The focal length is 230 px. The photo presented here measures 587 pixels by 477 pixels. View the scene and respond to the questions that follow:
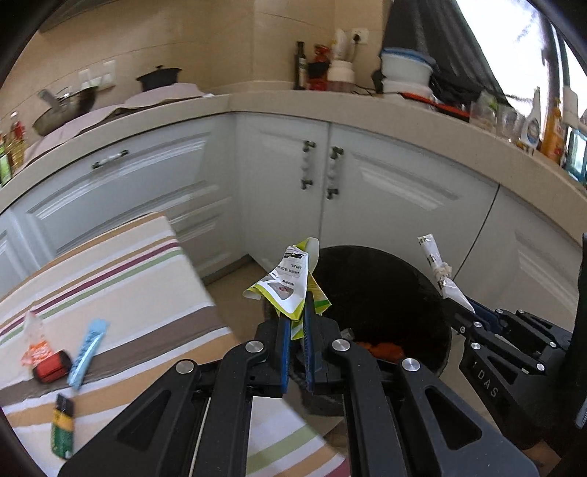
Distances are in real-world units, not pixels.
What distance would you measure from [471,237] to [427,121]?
20.1cm

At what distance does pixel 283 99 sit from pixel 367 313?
1.651 ft

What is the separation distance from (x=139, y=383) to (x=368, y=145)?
0.475m

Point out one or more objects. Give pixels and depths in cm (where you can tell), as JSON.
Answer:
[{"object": "light blue wrapper", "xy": [86, 352]}, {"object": "green-black packet", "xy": [62, 426]}, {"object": "striped cloth", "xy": [121, 279], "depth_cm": 21.6}, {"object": "round black trash bin", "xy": [385, 294], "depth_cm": 39.1}, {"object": "orange-white wrapper", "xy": [35, 345]}]

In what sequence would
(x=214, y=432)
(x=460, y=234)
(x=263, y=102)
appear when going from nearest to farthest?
(x=214, y=432) < (x=460, y=234) < (x=263, y=102)

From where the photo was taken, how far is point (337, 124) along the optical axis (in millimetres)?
399

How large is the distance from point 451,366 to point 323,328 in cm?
55.1

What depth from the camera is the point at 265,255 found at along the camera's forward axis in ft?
2.933

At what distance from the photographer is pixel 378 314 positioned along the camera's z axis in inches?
16.13

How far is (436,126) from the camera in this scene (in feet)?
0.795

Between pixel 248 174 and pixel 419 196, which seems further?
pixel 248 174

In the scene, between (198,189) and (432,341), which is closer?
(432,341)

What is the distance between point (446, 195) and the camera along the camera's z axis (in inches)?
12.07

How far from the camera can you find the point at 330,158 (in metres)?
0.430

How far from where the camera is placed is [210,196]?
746mm

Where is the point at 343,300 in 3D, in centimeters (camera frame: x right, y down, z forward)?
(8.9, 10.3, 41.8)

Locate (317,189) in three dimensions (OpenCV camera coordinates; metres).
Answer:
(0.048, -0.137, 0.525)

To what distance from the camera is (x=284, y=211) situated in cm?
66.5
